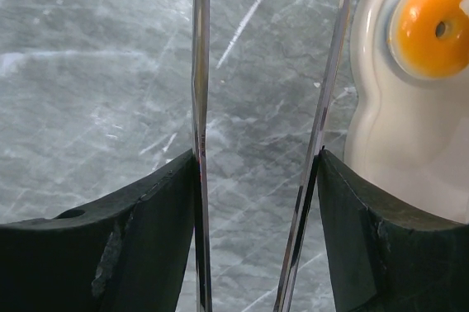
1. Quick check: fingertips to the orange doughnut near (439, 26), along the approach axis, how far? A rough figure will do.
~10cm
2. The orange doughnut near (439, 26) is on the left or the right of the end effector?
right
